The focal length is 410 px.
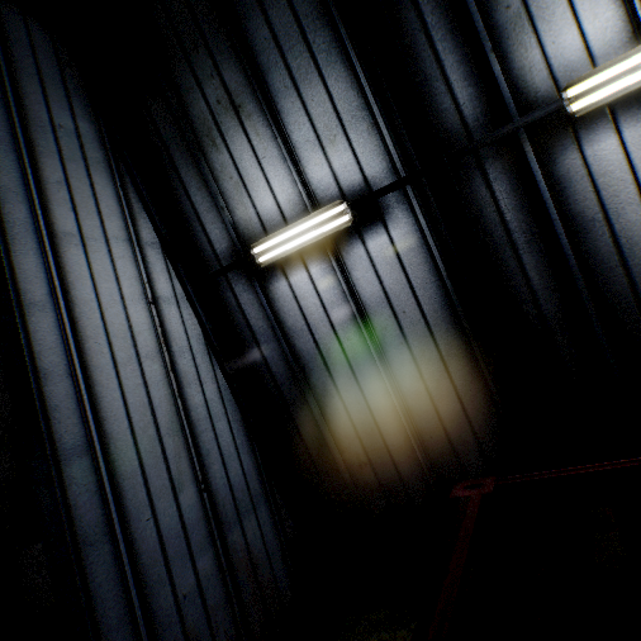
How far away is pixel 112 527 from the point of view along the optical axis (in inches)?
185

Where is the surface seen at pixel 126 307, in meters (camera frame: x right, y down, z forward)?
(-2.68, -0.20, 5.70)

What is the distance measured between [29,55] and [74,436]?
5261mm

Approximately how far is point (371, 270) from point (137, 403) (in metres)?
3.68

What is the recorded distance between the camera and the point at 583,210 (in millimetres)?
4815

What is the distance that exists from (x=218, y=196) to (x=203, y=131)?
3.48ft

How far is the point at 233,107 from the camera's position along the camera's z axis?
6081 millimetres

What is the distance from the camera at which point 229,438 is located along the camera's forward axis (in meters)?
6.59

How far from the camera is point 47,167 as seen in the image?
17.4 ft

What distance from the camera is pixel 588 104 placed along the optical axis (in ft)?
13.8

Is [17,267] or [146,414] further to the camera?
[146,414]

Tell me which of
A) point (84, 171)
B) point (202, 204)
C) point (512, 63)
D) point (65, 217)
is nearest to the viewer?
point (512, 63)

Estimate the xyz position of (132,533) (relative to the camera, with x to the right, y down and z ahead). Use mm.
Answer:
(-2137, 2420, 4868)

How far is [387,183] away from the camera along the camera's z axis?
5577mm

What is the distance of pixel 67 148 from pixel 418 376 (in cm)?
605

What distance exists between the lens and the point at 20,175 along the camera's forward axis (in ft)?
16.4

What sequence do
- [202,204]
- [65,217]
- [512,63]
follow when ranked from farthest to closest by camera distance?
[202,204], [65,217], [512,63]

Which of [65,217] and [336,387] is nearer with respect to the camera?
[65,217]

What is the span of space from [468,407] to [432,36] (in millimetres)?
5098

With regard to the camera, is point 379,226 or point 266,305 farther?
point 266,305

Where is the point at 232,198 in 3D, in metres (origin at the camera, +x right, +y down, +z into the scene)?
(-1.43, -2.01, 6.54)

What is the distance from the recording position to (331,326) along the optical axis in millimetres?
6551

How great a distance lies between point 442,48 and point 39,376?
608 cm
